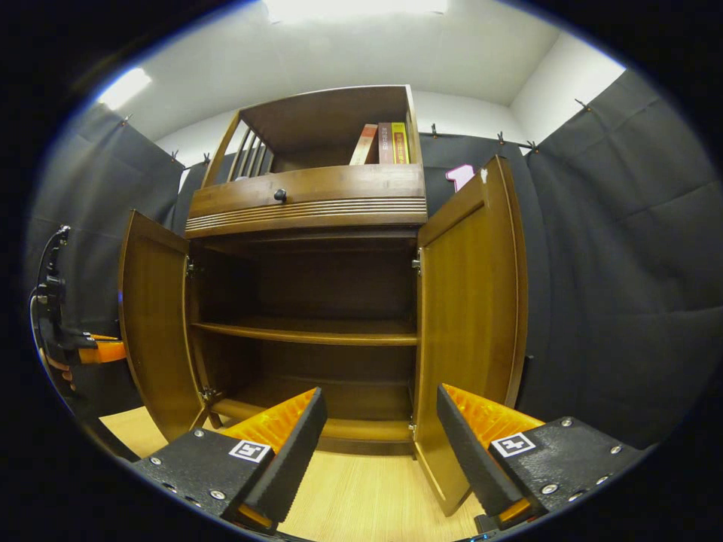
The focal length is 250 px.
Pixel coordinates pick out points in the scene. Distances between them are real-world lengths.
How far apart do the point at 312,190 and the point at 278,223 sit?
0.103 meters

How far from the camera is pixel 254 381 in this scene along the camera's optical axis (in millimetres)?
701

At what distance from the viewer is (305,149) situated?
93.1cm

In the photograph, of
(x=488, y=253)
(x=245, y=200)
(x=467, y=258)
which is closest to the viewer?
(x=488, y=253)

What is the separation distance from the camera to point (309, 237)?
19.22 inches

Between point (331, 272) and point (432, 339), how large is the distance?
1.779 ft

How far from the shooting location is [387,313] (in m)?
0.815

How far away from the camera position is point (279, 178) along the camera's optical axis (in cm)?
47.5

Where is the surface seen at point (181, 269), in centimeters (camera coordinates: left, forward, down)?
(43.7, 46.4, -0.6)

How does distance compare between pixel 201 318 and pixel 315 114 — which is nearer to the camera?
pixel 201 318

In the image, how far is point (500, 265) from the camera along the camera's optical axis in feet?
0.535

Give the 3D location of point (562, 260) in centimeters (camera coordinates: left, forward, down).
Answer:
(-84.5, 75.3, -6.0)

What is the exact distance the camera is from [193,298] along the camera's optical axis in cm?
50.0

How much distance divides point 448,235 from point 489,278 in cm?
12.4

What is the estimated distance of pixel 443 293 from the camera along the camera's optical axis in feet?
1.024

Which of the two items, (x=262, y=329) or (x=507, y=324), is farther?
(x=262, y=329)

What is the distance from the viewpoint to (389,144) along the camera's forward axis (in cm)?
62.6

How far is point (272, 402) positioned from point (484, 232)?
689mm

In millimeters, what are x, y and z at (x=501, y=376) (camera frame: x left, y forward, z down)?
(-106, 145, 91)

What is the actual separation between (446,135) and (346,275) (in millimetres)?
1013

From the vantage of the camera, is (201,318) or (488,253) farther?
(201,318)

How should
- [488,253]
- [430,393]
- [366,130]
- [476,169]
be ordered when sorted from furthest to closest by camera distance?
1. [476,169]
2. [366,130]
3. [430,393]
4. [488,253]

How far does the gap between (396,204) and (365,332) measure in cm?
30.1
